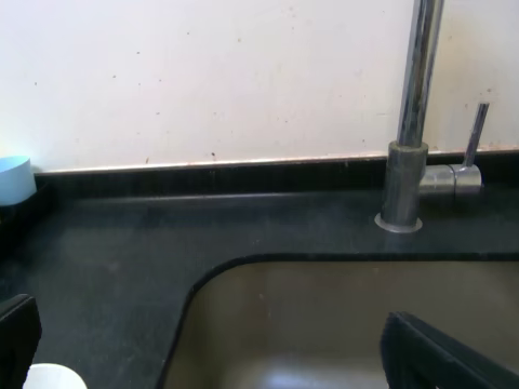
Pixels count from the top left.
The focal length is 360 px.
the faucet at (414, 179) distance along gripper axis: 0.267 m
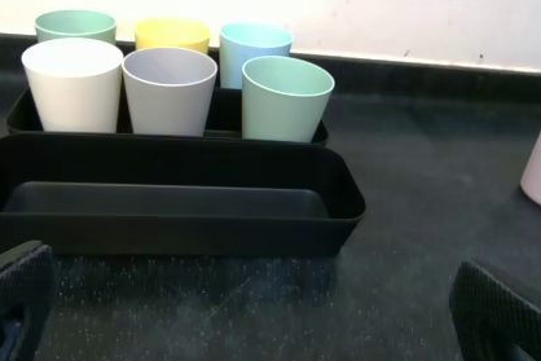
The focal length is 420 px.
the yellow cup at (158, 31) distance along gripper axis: 0.388 m
